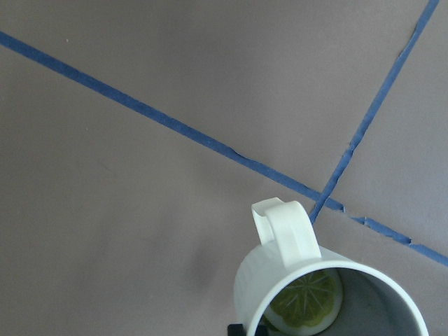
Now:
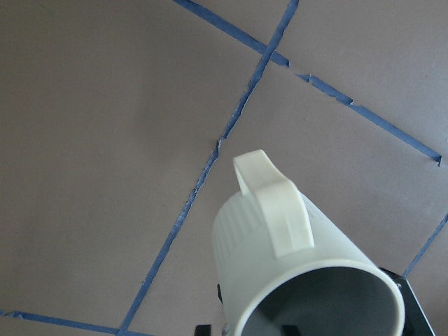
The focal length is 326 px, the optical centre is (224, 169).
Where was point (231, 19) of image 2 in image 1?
[285, 171]
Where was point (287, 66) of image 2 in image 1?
[341, 210]
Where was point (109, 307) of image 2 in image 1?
out of view
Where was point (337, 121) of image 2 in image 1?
[395, 260]
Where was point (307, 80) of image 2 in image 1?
[362, 223]
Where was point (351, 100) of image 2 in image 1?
[410, 240]
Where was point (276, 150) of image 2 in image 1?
hidden
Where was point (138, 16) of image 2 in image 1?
[197, 173]
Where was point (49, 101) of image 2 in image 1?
[107, 251]
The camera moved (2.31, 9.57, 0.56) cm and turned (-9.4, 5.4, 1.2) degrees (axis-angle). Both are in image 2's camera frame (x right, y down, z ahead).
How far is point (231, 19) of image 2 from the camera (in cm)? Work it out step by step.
In image 1: (285, 171)
Lens distortion: small
Without the rotation = (285, 171) rotated by (9.4, -5.4, -1.2) degrees = (254, 116)
Disparity in y = 116 − 19 = 97 px
Pixels from centre = 116 − 169 = -53 px
Depth = (focal length × move down − pixels from centre × move ahead) ÷ disparity = (326 × 9.57 − (-53) × 0.56) ÷ 97 = (3119.82 − (-29.68)) ÷ 97 = 3149.5 ÷ 97 = 32.5 cm
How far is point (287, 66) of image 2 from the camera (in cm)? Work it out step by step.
In image 1: (341, 210)
Lens distortion: small
Without the rotation = (341, 210) rotated by (9.4, -5.4, -1.2) degrees = (307, 154)
Disparity in y = 154 − 66 = 88 px
Pixels from centre = 154 − 169 = -15 px
Depth = (focal length × move down − pixels from centre × move ahead) ÷ disparity = (326 × 9.57 − (-15) × 0.56) ÷ 88 = (3119.82 − (-8.4)) ÷ 88 = 3128.22 ÷ 88 = 35.5 cm
